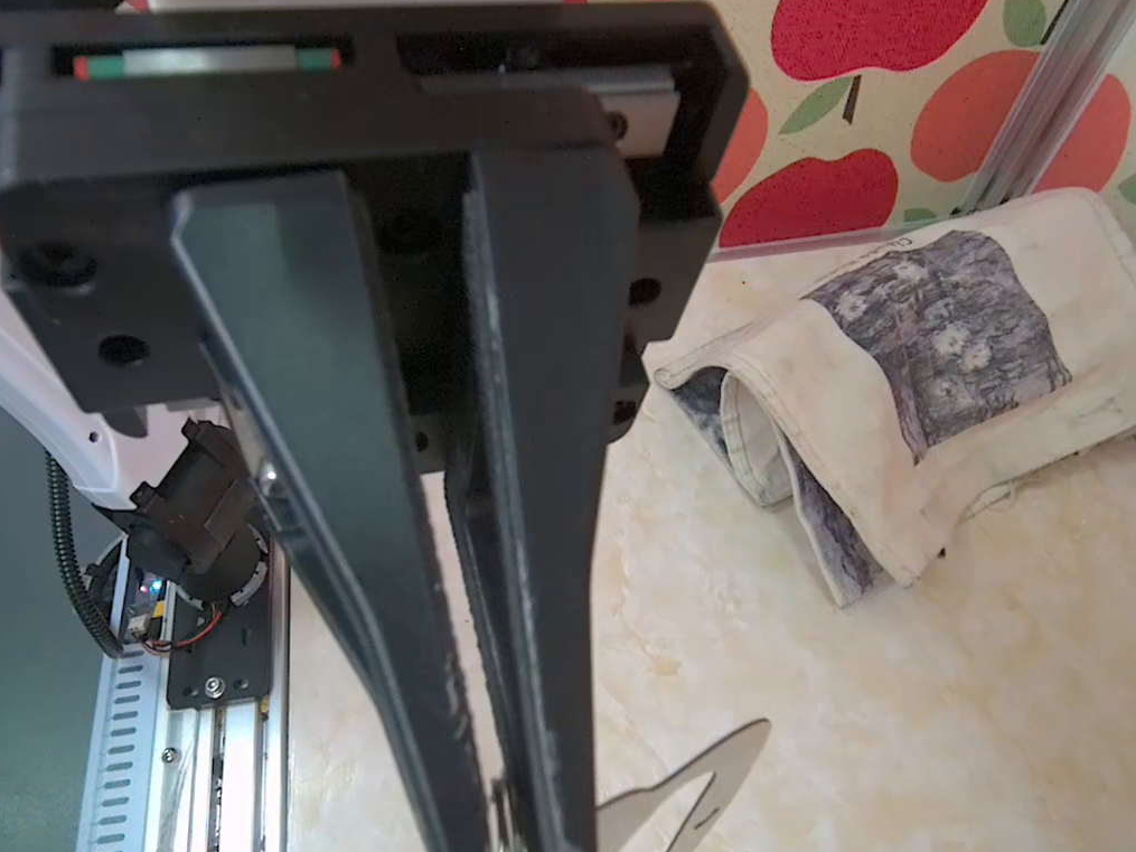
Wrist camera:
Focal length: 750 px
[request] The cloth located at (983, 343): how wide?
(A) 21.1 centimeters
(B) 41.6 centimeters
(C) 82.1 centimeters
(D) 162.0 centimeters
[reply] A
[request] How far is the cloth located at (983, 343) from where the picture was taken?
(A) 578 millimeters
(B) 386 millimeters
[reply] A
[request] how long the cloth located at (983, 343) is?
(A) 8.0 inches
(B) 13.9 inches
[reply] B
